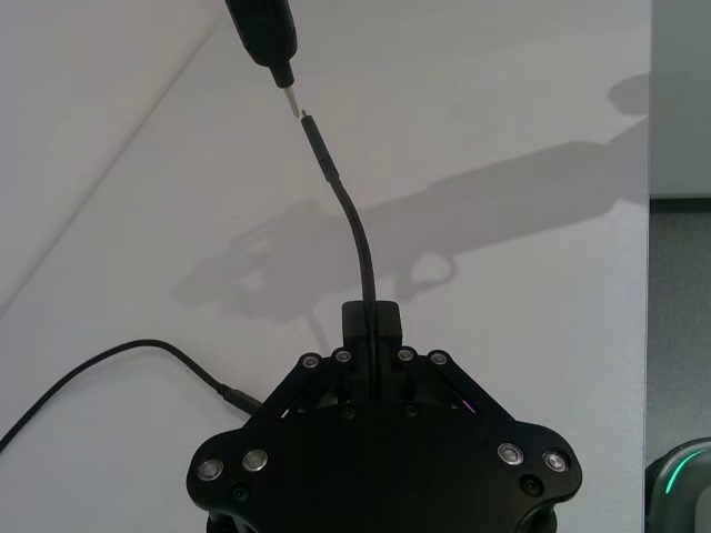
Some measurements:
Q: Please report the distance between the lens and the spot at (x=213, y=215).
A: Relative to the camera, the spot at (x=213, y=215) sits at a depth of 372mm.
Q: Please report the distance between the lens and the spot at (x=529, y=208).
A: Relative to the camera, the spot at (x=529, y=208) sits at a depth of 287mm.
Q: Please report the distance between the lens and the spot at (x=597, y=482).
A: Relative to the camera, the spot at (x=597, y=482) sits at a depth of 192mm.
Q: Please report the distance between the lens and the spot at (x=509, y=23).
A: Relative to the camera, the spot at (x=509, y=23) sits at a depth of 434mm.
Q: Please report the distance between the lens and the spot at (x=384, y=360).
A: Relative to the camera, the spot at (x=384, y=360) sits at a depth of 149mm.
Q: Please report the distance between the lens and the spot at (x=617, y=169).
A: Relative to the camera, the spot at (x=617, y=169) sits at a depth of 290mm.
